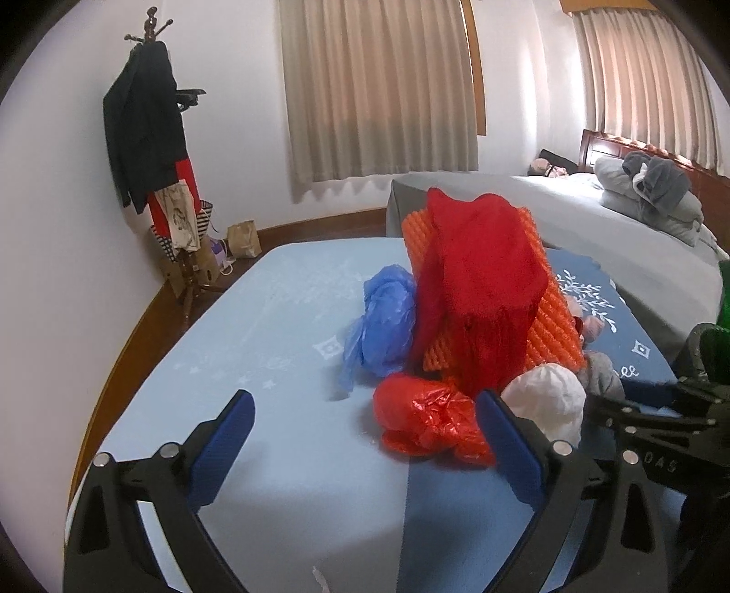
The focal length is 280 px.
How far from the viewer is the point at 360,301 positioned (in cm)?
31.8

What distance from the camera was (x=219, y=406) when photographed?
0.200m

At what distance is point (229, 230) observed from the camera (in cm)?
181.2

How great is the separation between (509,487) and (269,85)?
7.150ft

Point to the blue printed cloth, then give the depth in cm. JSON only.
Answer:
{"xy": [283, 329], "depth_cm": 28.5}

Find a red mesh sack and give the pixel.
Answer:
(479,283)

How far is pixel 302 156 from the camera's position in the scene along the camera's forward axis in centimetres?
168.6

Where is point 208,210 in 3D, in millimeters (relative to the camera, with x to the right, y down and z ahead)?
(-885, -574, 1332)

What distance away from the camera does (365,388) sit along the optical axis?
0.212 m

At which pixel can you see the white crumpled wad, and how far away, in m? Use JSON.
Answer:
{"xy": [548, 406], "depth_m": 0.117}

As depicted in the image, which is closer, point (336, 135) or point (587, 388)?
point (587, 388)

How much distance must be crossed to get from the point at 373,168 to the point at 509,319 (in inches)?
80.29

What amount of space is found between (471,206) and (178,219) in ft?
4.237

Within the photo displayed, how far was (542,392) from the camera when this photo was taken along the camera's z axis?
11.7cm

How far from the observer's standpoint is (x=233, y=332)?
0.936ft

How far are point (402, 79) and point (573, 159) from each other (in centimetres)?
186.9

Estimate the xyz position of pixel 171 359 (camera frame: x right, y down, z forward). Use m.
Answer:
(-0.210, 0.052, 0.250)

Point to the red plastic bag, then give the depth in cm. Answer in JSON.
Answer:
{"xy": [424, 420], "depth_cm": 13.9}

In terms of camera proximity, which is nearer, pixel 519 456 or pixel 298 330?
pixel 519 456

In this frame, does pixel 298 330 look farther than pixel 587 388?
Yes

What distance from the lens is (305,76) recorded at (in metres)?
1.353
